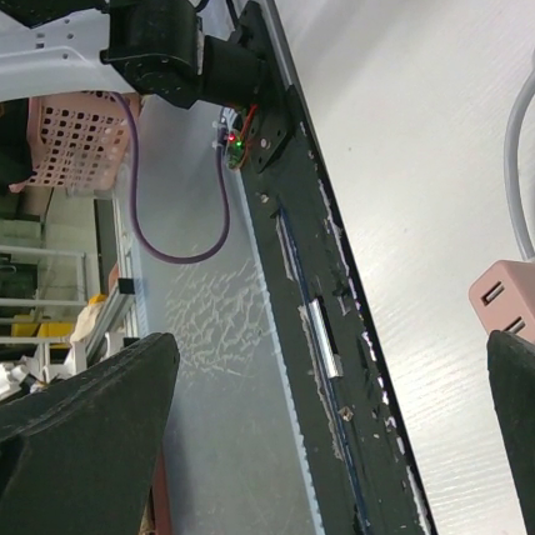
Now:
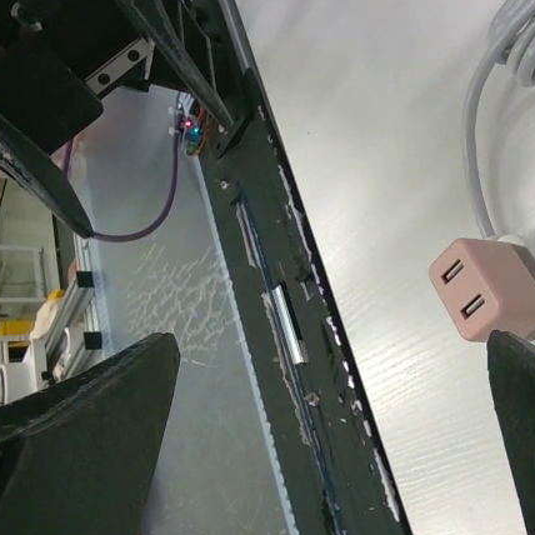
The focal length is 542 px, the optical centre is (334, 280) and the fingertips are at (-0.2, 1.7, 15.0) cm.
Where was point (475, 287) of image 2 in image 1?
[515, 310]
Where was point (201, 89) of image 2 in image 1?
[245, 104]
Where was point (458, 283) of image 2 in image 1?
[498, 305]
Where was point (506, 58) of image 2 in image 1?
out of view
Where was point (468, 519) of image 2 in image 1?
out of view
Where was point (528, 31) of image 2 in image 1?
out of view
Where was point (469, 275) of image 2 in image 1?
[509, 297]
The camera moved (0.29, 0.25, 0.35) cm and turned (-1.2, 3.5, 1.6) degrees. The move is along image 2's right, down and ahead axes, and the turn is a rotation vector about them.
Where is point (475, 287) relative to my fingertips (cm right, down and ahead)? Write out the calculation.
In image 1: (515, 310)
Lens distortion: small
With the camera's turn undone = (515, 310) rotated by (1.2, -3.5, -1.6) degrees = (479, 294)
Parallax in y = 294 - 287 = 7 px, too small to triangulate
Depth ≈ 21.4 cm
Right of the camera = (x - centre x) * depth / focal length = (475 - 334) * 21.4 / 542 = 5.6 cm
Down from the camera = (y - centre y) * depth / focal length = (287 - 280) * 21.4 / 542 = 0.3 cm
From the fingertips = (right, down, depth) - fingertips = (5.6, 0.3, 21.4) - (-0.2, 1.7, 15.0) = (5.8, -1.4, 6.4) cm
Between the fingers? no
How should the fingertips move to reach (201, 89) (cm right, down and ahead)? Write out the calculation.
In image 1: (245, 104)
Lens distortion: small
With the camera's turn undone = (245, 104) rotated by (1.2, -3.5, -1.6) degrees = (205, 92)
Parallax in x = 205 - 201 = 4 px, too small to triangulate
Depth ≈ 23.7 cm
Right of the camera = (x - centre x) * depth / focal length = (201 - 334) * 23.7 / 542 = -5.8 cm
Down from the camera = (y - centre y) * depth / focal length = (89 - 280) * 23.7 / 542 = -8.4 cm
From the fingertips = (right, down, depth) - fingertips = (-5.8, -8.4, 23.7) - (-0.2, 1.7, 15.0) = (-5.6, -10.1, 8.7) cm
Between the fingers? no
